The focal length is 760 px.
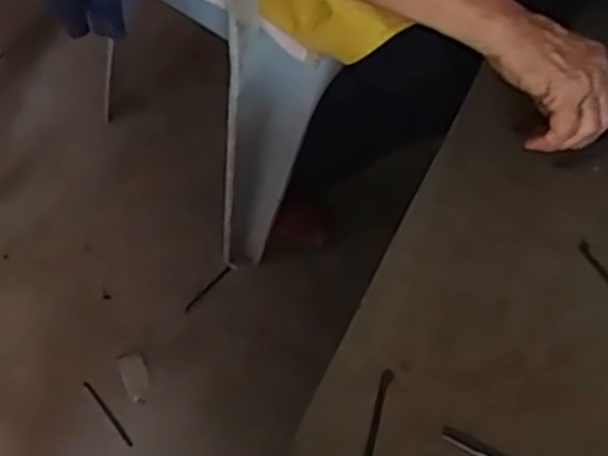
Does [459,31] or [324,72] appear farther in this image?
[324,72]

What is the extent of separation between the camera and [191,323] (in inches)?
42.04

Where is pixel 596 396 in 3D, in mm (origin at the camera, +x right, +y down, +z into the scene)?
(178, 107, 552)

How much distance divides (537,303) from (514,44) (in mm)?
192

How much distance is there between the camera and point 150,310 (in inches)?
42.06

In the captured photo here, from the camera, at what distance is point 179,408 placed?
3.271ft

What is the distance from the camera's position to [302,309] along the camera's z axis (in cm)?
106.5

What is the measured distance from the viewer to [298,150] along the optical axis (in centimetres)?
97.3

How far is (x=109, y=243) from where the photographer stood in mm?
1097

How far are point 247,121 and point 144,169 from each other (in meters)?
0.287

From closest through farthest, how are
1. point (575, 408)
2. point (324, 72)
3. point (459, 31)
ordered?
point (575, 408) → point (459, 31) → point (324, 72)

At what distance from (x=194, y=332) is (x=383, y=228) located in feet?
0.952

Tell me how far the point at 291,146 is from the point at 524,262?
44.3cm

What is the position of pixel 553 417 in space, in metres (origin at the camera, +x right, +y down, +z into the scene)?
(0.150, 0.120, 0.542)

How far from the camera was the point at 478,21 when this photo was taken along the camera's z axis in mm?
605

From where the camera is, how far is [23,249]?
1.076 metres

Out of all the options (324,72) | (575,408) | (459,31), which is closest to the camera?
(575,408)

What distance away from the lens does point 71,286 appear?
1.065 m

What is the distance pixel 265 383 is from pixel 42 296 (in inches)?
13.45

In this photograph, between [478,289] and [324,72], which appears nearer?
[478,289]

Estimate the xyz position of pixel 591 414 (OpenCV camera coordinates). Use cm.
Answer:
(17.3, 11.8, 54.6)

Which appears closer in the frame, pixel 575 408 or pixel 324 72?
pixel 575 408

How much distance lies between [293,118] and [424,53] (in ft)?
0.807
